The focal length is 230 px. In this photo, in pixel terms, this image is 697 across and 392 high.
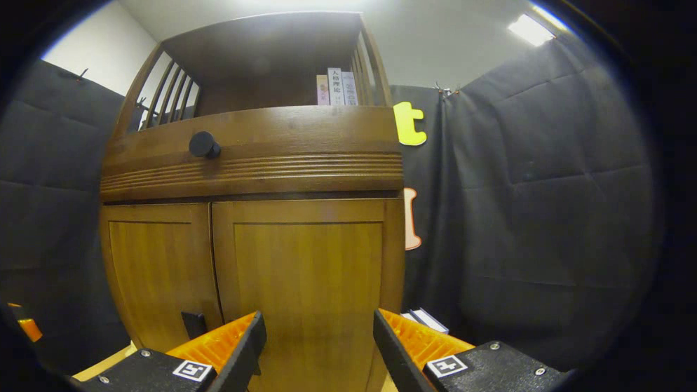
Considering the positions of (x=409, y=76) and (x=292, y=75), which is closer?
(x=292, y=75)

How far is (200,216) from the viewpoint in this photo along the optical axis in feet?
0.859

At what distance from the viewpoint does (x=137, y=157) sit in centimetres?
24.8

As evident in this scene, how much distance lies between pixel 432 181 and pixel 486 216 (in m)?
0.380

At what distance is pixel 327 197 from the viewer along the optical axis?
0.290 metres

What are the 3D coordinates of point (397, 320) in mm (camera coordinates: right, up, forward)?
(35, -90, 122)

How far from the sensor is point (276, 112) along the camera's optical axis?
0.928ft

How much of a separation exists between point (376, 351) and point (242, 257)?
10.91 inches

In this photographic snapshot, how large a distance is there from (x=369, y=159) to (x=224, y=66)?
0.616 metres

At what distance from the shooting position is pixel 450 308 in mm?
844

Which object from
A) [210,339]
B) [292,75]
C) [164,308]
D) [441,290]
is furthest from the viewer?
[441,290]

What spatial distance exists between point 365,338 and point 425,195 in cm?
94.2

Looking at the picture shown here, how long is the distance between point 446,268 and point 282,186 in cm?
95.3

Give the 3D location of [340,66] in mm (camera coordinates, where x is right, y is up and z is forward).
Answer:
(-8, 459, 589)

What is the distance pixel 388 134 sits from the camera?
0.300 metres

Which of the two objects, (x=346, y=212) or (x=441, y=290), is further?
(x=441, y=290)

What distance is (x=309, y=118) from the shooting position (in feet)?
0.943

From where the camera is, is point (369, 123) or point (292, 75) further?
point (292, 75)

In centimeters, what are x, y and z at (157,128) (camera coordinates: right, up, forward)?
(-31.2, 14.1, 25.8)

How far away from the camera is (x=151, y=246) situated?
245mm

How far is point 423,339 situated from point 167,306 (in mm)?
393

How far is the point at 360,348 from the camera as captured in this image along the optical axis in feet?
0.919

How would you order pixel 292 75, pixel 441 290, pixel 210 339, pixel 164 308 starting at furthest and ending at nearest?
pixel 441 290 > pixel 292 75 > pixel 164 308 > pixel 210 339
